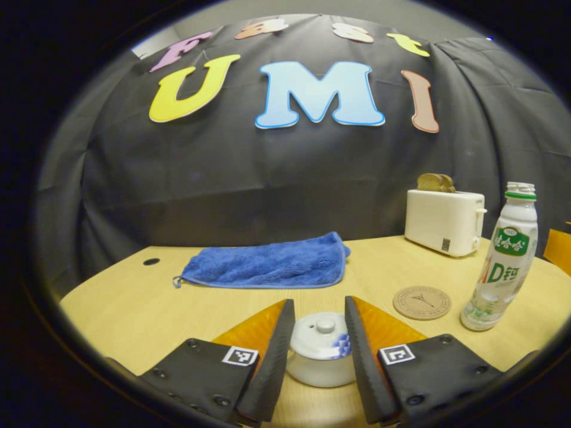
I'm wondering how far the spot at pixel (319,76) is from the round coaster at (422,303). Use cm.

72.4 centimeters

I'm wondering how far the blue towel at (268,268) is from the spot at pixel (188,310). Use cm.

18.0 centimeters

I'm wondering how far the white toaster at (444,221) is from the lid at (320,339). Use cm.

41.6 centimeters

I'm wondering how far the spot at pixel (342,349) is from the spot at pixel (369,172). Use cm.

51.4 centimeters

